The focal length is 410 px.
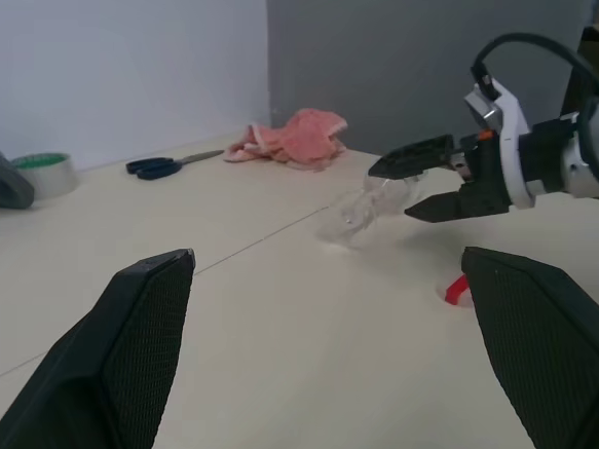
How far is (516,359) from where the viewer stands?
7.9cm

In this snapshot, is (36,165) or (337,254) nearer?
(337,254)

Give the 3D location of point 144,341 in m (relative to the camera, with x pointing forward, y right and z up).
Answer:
(0.070, -0.027, -0.020)

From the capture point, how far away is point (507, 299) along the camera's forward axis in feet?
0.273

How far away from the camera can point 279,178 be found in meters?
0.671

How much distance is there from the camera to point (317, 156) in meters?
0.726

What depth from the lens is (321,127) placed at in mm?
731

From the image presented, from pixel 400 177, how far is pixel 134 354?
33.6cm

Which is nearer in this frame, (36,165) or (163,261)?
(163,261)

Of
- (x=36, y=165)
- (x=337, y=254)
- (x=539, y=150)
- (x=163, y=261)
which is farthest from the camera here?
(x=36, y=165)

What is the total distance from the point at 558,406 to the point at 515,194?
27.9cm

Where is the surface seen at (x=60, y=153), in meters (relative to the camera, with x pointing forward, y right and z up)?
(0.636, -0.380, 0.113)

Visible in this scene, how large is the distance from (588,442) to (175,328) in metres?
0.077

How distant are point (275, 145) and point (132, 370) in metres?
0.712

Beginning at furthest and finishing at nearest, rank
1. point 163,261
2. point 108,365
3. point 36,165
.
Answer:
1. point 36,165
2. point 163,261
3. point 108,365

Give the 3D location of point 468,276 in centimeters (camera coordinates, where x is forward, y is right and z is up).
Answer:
(10.3, 4.3, -1.3)

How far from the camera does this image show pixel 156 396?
76mm

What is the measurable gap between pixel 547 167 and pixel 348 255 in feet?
0.665

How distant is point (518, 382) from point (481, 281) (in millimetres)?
24

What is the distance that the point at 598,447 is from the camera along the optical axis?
2.41 inches

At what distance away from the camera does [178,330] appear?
9.0cm

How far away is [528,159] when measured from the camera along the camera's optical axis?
30.1 cm

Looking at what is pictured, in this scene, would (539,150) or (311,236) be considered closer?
(539,150)
